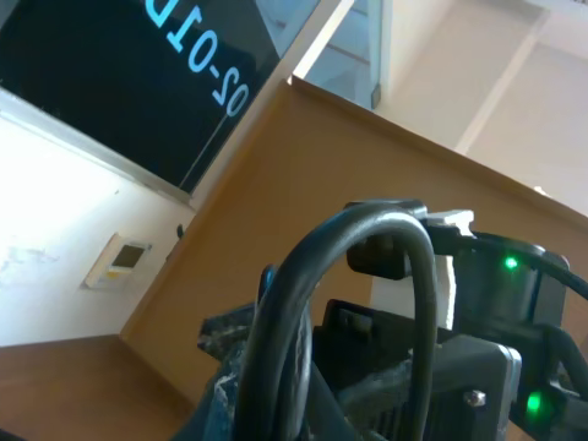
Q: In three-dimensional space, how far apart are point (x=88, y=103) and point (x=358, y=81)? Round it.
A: roughly 60 in
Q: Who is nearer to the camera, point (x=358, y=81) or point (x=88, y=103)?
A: Point (x=88, y=103) is closer to the camera.
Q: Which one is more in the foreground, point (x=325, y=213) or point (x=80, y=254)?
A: Point (x=80, y=254) is in front.
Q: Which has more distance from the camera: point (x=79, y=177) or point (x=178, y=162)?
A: My answer is point (x=178, y=162).
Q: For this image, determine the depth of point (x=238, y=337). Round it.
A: Looks like 9 in.
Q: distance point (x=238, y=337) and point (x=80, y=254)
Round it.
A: Roughly 25 in.
